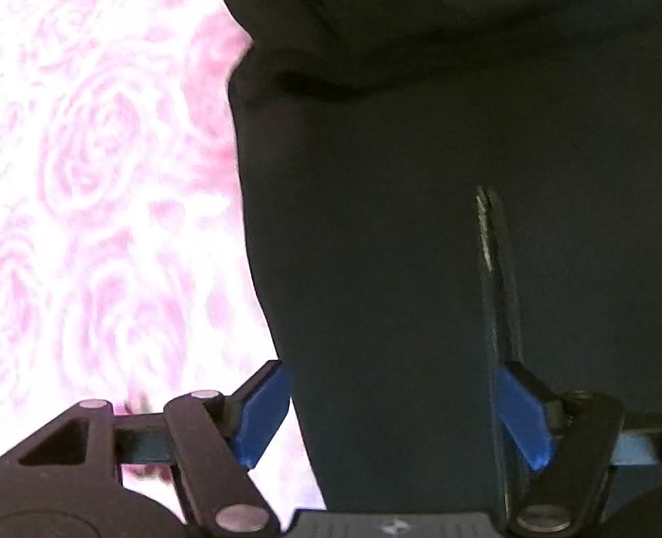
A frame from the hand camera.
**Ranking the spot at pixel (362, 432) and the spot at pixel (81, 194) by distance from the camera, which comes out farther?**
I'd go with the spot at pixel (81, 194).

**distance the spot at pixel (409, 321) and the spot at pixel (172, 143)
Report lengths in centimeters. Round it.**
Close to 17 centimeters.

**What's the z-distance of the spot at pixel (409, 321) from the camera (centimeters)? Round it.**
Roughly 21 centimeters from the viewpoint.

**How far into the scene is the spot at pixel (172, 143), counting from the camera (centimeters)? Round it.**
28 centimeters, roughly.

**what depth is the spot at pixel (427, 210) at
Report lengths in centimeters. Round it.**
About 22 centimeters from the camera.

**In this picture, how far from the camera is the spot at pixel (505, 105) (centimeters)? Round it.**
Somewhere near 22 centimeters.

**What is the depth value of the spot at pixel (579, 65) (centimeters)? Round it.**
Roughly 21 centimeters.

**Quick check: how far is the spot at pixel (362, 432) from the spot at pixel (505, 105) (centimeters)? Round it.**
The distance is about 16 centimeters.

